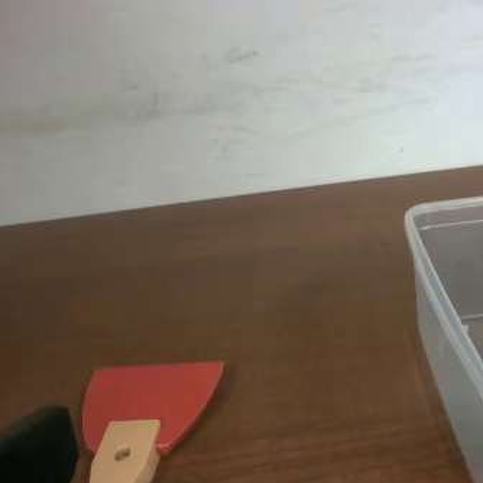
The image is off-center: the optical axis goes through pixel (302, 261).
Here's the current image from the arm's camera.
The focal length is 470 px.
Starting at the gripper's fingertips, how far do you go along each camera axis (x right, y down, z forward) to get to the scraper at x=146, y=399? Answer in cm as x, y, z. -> (-10.2, 5.8, 21.8)
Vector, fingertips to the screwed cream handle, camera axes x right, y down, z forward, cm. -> (-10.2, 8.4, 17.4)
